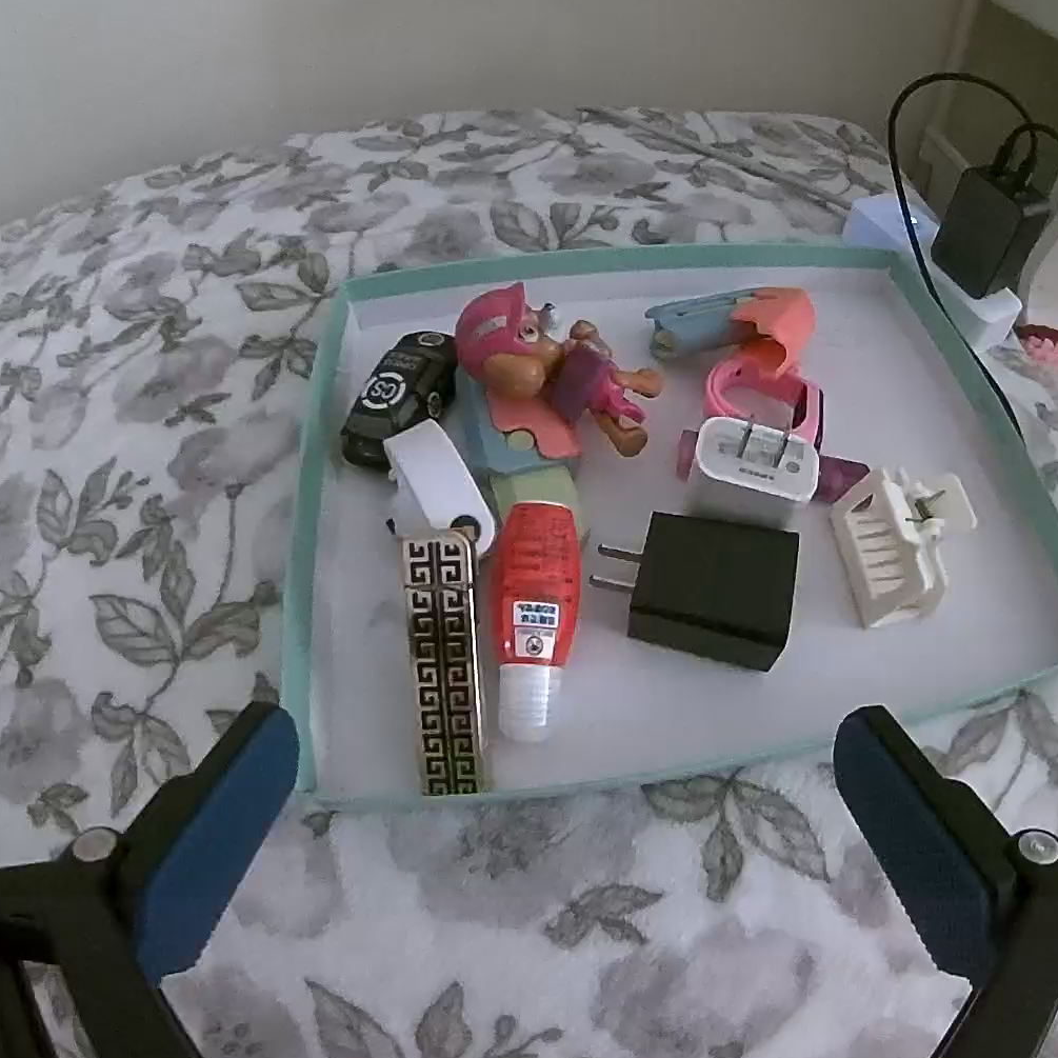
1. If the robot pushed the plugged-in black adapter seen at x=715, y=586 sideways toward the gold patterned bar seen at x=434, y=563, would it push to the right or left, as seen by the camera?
left
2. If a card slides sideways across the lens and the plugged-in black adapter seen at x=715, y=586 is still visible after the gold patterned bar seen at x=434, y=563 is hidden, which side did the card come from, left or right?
left
